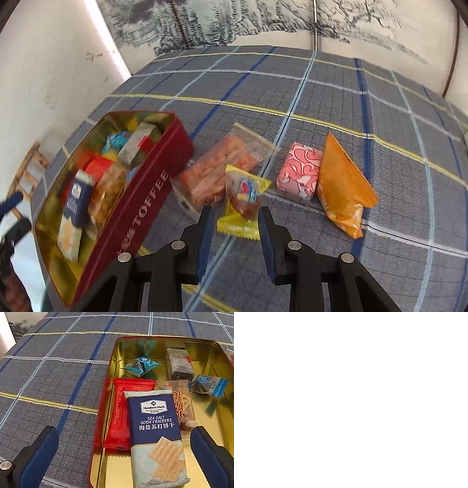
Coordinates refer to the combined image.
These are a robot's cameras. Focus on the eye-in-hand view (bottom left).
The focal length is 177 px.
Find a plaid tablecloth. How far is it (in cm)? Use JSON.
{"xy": [40, 379], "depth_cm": 29.4}
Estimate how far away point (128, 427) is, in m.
0.200
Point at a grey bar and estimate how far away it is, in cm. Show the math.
Position in the image: (179, 364)
Edges: (166, 364), (191, 364)
Apparent size = 191 - 166 = 25 px
Real size: about 3.9 cm
Depth = focal length * real size / apparent size = 177 * 3.9 / 25 = 27.6 cm
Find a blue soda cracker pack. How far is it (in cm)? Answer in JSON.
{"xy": [156, 437], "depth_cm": 17.7}
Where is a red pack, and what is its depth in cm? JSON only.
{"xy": [123, 411], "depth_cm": 21.6}
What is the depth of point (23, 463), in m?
0.067
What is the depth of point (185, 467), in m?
0.156
